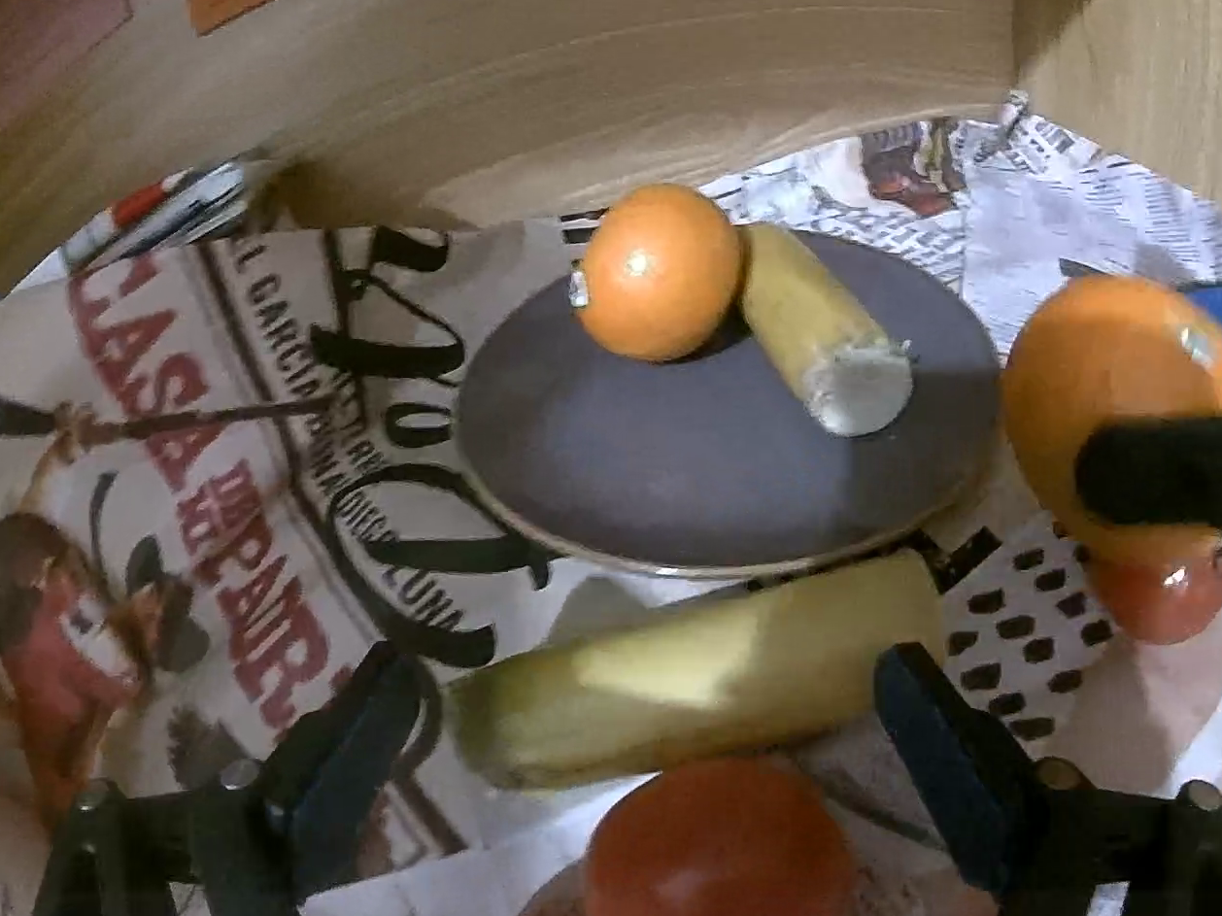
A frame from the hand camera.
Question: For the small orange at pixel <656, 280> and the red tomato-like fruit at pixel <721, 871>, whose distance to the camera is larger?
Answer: The small orange.

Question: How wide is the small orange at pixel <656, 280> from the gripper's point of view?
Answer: 53 millimetres.

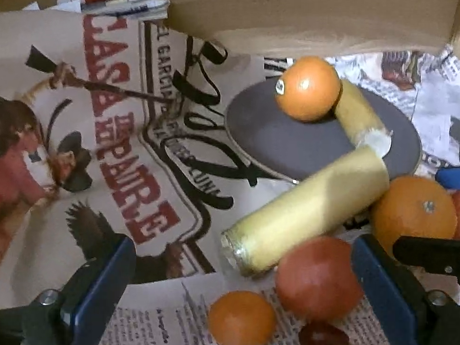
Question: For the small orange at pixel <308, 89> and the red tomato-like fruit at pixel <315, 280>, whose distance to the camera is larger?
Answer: The small orange.

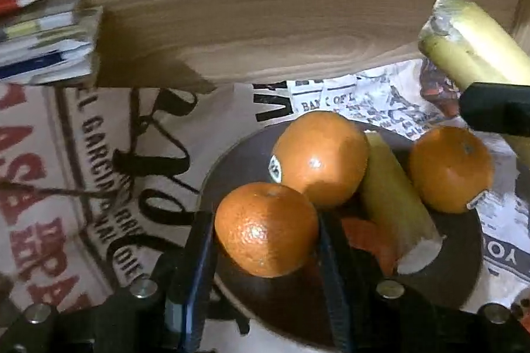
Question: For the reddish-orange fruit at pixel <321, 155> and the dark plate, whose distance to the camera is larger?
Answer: The reddish-orange fruit.

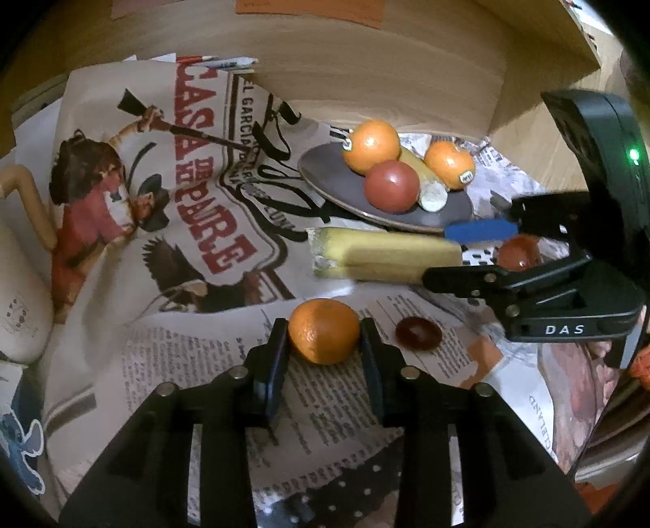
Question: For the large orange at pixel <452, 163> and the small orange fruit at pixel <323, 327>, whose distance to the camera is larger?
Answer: The large orange.

